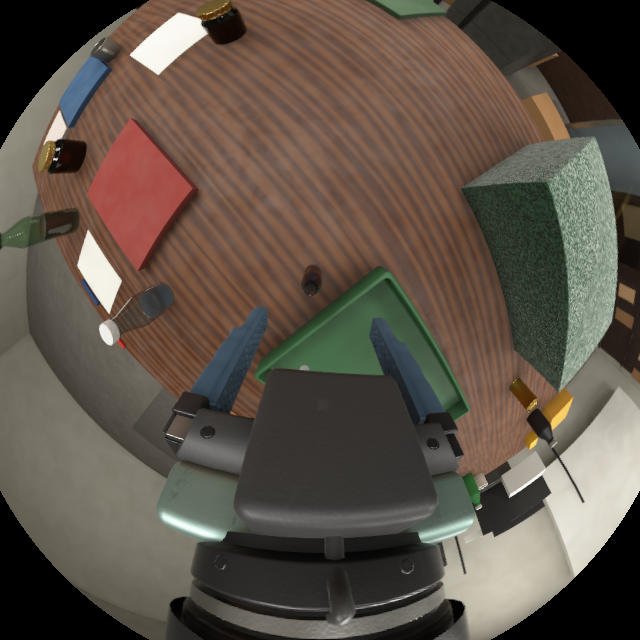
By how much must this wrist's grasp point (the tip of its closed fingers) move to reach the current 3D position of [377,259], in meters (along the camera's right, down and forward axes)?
(0.089, -0.095, 0.153)

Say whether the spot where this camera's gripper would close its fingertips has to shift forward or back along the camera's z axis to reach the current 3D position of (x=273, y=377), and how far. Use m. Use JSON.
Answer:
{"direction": "back", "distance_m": 0.122}

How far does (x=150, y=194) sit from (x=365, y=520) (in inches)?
17.12

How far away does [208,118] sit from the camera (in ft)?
0.697

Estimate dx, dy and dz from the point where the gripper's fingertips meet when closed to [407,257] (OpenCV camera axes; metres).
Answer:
(0.139, -0.101, 0.150)

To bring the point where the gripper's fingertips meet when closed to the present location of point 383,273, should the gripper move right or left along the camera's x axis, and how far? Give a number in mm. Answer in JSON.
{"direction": "right", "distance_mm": 86}

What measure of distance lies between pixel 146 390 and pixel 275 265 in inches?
80.97

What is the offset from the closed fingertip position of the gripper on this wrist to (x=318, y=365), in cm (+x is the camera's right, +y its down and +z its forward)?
(-0.3, 8.3, 23.1)

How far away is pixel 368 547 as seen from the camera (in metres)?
0.023

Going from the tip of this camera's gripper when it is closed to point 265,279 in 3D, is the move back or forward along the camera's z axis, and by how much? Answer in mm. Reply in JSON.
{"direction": "forward", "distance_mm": 167}

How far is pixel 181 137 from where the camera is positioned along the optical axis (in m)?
0.222

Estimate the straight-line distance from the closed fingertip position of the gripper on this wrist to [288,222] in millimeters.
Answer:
200

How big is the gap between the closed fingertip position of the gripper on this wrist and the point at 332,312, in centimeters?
14.3

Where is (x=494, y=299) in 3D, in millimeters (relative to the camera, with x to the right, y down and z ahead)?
(356, -42, 346)

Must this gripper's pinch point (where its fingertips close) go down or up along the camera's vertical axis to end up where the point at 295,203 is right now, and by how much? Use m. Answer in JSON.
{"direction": "up", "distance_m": 0.171}

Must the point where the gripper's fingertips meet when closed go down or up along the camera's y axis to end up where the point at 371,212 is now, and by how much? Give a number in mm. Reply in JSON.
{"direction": "up", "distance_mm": 161}

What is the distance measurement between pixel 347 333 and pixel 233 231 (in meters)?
0.251

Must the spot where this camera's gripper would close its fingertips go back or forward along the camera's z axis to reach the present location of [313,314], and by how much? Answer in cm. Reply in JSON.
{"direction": "forward", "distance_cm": 19.3}

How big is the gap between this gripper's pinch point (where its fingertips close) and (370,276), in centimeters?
17.1

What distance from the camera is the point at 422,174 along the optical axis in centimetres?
26.0
